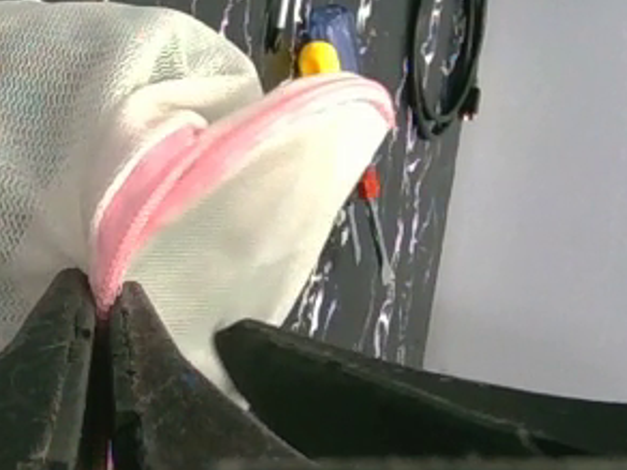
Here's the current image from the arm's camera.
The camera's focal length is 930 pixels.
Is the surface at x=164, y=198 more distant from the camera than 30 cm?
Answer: nope
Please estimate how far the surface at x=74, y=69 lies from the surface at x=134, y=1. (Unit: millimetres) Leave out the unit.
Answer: 175
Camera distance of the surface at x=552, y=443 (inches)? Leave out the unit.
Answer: 7.4
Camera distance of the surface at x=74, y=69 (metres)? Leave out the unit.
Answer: 0.156
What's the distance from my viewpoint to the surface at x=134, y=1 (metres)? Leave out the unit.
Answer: 0.322
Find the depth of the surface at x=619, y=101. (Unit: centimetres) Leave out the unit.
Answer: 76.9
